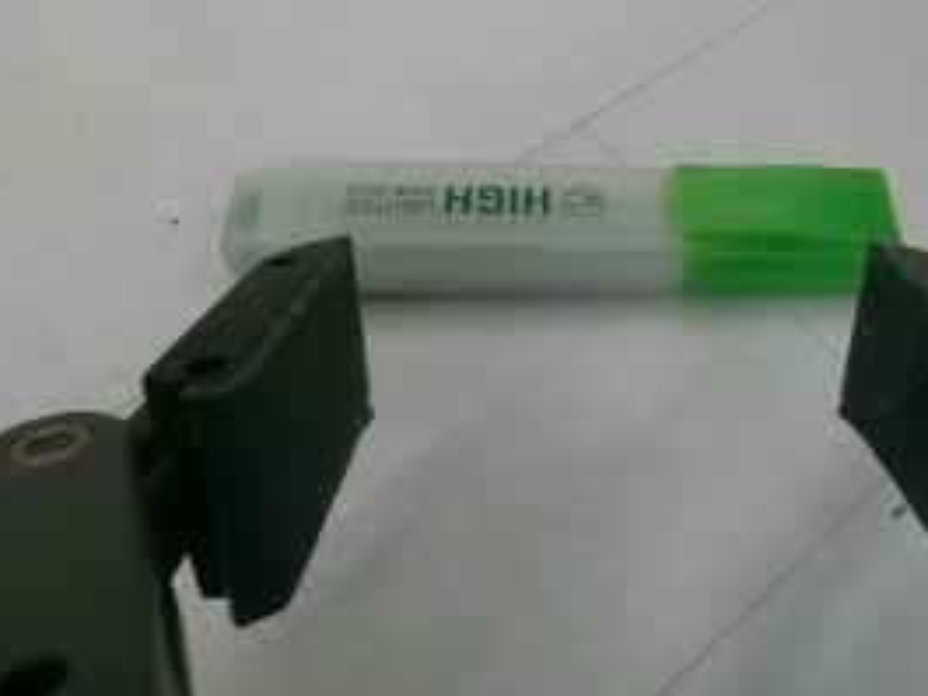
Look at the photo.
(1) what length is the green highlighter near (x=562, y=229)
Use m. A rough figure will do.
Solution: Approximately 0.12 meters.
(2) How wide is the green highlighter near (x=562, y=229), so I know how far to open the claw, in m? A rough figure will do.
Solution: Approximately 0.02 meters.
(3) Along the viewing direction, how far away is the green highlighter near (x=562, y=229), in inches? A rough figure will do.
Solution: Approximately 5 inches.
